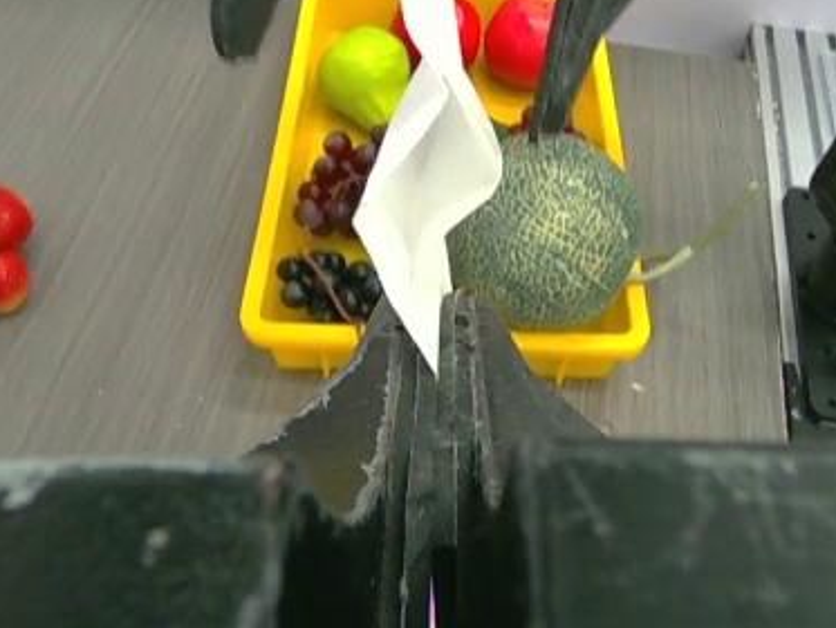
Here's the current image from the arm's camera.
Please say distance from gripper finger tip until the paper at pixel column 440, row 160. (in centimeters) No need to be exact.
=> 3
